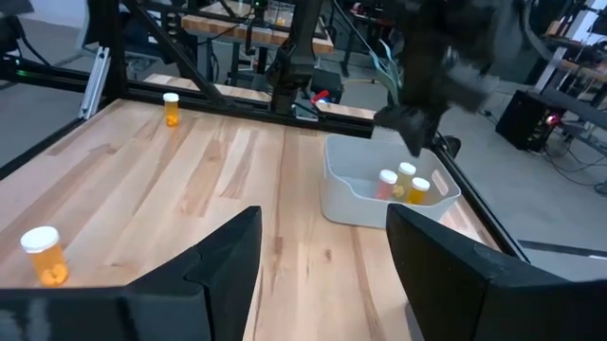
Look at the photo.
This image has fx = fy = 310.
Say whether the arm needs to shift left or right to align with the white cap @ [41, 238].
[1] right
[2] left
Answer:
2
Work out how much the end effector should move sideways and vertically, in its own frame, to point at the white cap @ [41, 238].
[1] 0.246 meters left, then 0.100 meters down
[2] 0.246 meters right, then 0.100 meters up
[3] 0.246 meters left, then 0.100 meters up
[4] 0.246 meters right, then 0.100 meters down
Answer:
1
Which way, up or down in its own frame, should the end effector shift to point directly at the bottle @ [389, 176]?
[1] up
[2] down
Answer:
2
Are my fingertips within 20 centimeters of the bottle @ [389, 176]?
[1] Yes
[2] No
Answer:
2
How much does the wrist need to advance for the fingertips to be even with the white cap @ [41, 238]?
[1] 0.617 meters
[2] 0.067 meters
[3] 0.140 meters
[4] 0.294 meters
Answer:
3
